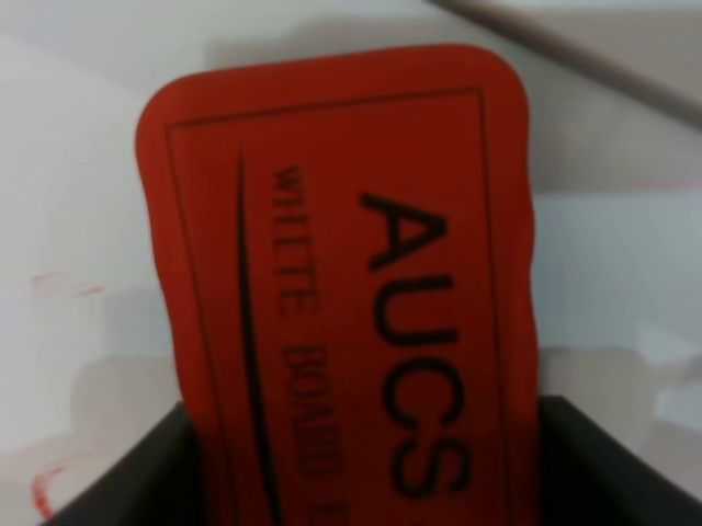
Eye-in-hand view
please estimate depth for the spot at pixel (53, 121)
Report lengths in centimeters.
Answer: The spot at pixel (53, 121) sits about 11.4 centimeters away.
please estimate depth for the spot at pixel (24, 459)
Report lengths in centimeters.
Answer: The spot at pixel (24, 459) sits about 13.4 centimeters away.
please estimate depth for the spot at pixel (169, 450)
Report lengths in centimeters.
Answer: The spot at pixel (169, 450) sits about 9.8 centimeters away.
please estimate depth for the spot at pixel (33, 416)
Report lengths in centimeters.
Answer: The spot at pixel (33, 416) sits about 13.1 centimeters away.
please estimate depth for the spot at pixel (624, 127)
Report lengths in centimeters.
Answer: The spot at pixel (624, 127) sits about 11.0 centimeters away.
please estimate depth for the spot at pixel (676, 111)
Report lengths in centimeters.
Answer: The spot at pixel (676, 111) sits about 10.9 centimeters away.
